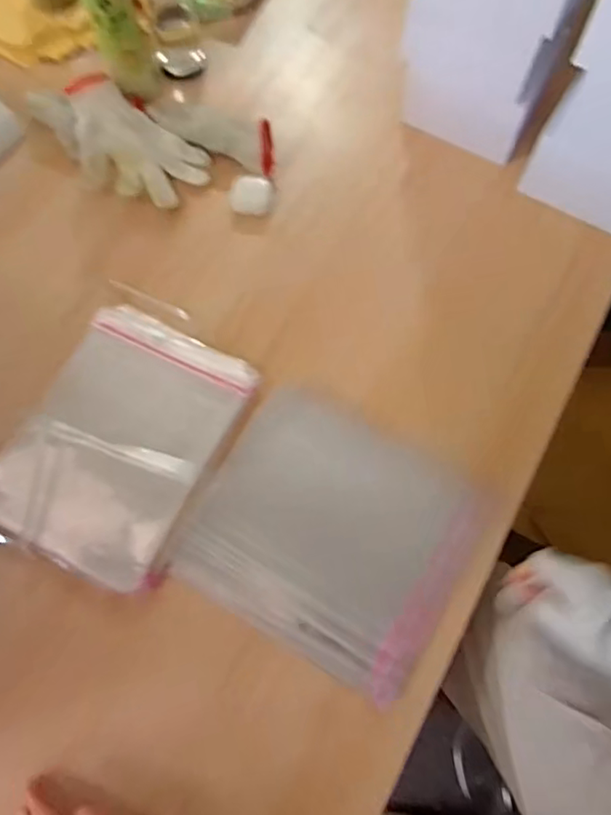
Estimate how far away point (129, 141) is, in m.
0.700
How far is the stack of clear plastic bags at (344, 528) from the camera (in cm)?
57.8
